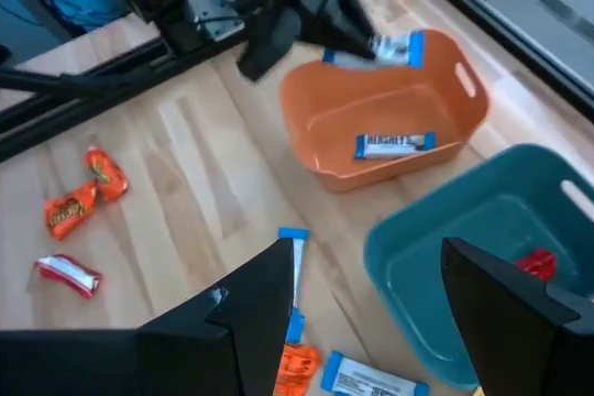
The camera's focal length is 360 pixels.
How deep is the teal bin at (593, 237) relative to the fingertips, in the gripper's pointing direction? Reply in plain English.
In the gripper's forward direction, the gap from the tips to the teal bin at (593, 237) measures 7.6 inches.
What's the sideways correction so the jaws line up with the teal bin at (593, 237)? Reply in plain English.
The left-right offset of the teal bin at (593, 237) with respect to the end effector is 8.5 inches right.
